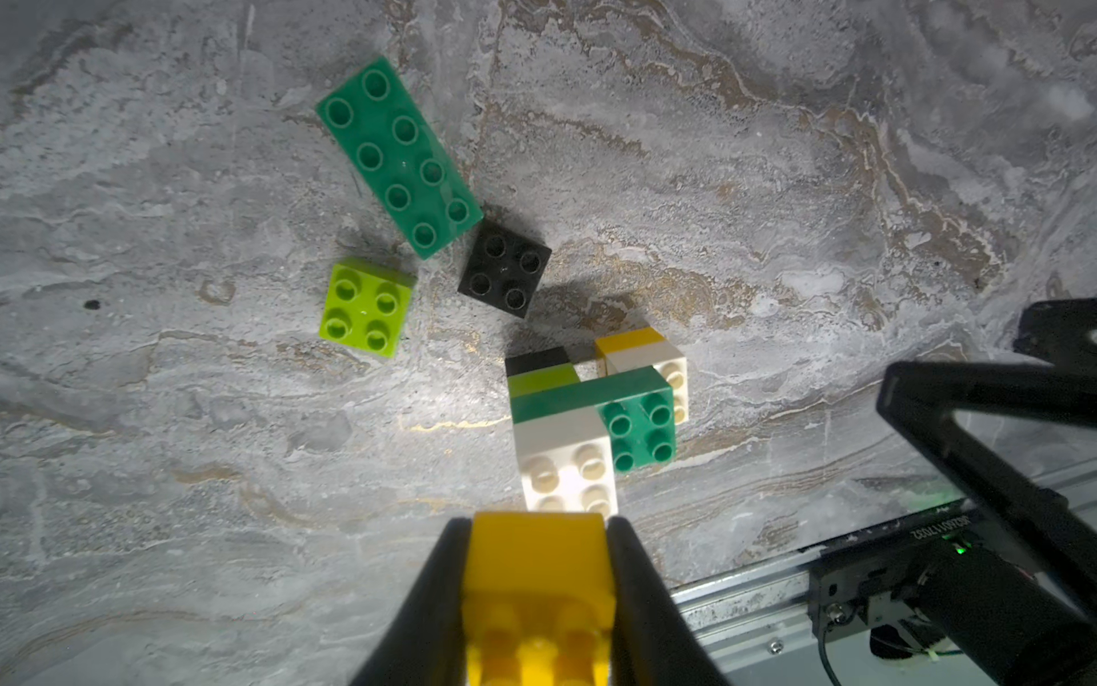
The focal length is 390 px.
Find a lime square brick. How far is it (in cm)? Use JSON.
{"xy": [367, 303], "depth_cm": 16.3}
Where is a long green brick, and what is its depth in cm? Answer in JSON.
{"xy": [375, 122], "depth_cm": 14.4}
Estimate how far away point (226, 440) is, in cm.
19.2
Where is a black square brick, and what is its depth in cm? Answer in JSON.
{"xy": [508, 260], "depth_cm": 16.6}
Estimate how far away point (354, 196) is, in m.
0.168
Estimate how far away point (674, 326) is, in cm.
20.7
